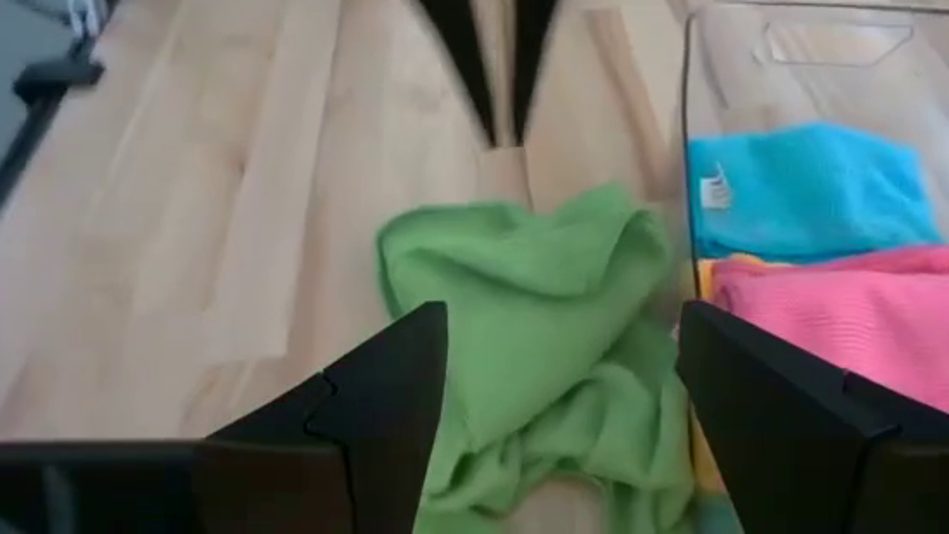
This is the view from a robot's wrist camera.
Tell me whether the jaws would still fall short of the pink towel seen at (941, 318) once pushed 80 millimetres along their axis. No
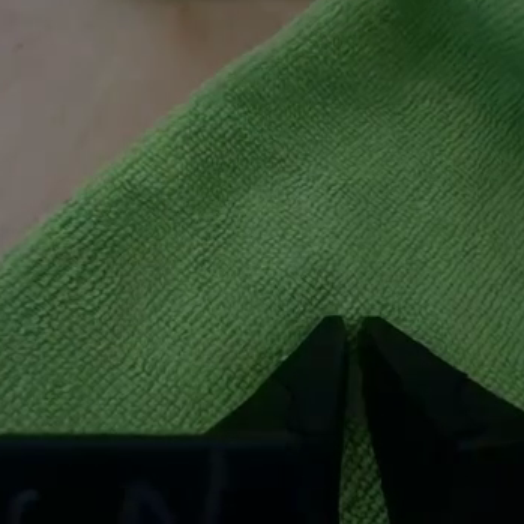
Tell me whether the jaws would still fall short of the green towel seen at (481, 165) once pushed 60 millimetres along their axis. No
